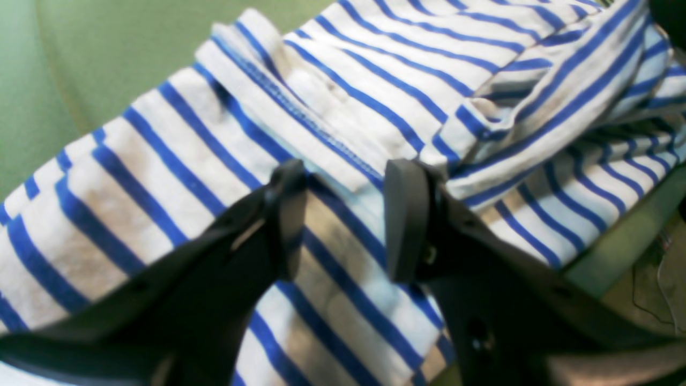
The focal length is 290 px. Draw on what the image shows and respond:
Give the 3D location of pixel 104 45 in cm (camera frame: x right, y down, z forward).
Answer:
(-14.5, -8.9, 17.0)

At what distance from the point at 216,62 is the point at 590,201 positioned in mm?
216

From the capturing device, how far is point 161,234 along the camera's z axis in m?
0.138

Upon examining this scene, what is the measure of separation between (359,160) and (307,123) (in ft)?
0.107

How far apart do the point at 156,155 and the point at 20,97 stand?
93 millimetres

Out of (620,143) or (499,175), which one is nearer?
(499,175)

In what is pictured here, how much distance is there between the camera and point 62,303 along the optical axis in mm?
125

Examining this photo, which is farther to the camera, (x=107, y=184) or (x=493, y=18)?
(x=493, y=18)

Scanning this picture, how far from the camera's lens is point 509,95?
0.160m

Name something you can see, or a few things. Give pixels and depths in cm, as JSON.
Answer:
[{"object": "t-shirt", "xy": [332, 113], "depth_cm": 15.2}]

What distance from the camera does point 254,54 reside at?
5.87 inches

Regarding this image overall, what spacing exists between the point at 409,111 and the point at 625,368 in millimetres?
132

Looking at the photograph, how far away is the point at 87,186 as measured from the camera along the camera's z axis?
131mm

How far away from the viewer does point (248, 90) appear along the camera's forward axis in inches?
5.77

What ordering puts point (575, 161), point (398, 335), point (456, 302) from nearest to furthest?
1. point (456, 302)
2. point (398, 335)
3. point (575, 161)

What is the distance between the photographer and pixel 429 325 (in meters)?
0.134

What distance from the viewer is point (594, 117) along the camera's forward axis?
14.9cm

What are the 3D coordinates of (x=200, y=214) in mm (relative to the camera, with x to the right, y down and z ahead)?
(-72, 9, 142)
